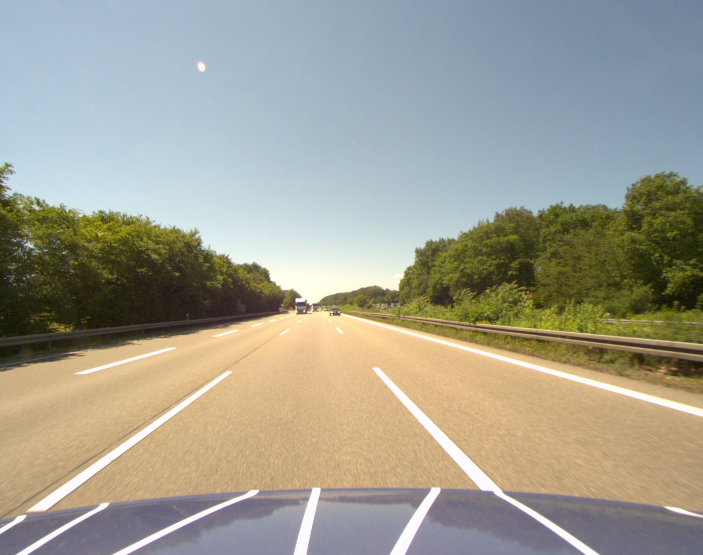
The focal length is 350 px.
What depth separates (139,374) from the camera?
8637 mm

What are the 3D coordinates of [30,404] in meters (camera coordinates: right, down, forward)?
(-6.00, 2.35, 5.78)

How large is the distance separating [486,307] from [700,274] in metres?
35.8

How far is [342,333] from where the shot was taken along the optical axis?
21.0 m

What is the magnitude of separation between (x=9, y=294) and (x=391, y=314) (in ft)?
84.6

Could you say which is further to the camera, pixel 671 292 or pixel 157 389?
pixel 671 292

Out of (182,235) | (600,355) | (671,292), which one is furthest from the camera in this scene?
(671,292)

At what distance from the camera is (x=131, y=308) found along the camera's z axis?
2453 cm

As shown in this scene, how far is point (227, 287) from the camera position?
155ft

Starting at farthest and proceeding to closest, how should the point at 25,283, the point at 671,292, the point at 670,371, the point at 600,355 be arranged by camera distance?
the point at 671,292
the point at 25,283
the point at 600,355
the point at 670,371

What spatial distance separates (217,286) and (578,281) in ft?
156

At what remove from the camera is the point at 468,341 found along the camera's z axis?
14785 mm

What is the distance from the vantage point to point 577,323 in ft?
37.1

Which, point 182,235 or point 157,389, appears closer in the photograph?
point 157,389

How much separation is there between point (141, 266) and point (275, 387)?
24.2 m

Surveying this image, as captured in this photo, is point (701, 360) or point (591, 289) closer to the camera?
point (701, 360)

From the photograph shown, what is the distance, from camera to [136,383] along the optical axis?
7540 mm

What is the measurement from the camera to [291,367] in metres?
9.56

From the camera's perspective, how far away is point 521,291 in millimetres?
15088

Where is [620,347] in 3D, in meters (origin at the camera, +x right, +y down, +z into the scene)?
(5.76, 1.58, 8.18)

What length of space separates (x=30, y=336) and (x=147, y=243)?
1075 cm

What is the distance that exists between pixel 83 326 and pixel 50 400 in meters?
17.8

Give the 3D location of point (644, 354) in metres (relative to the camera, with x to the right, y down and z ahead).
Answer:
(5.84, 1.59, 7.65)
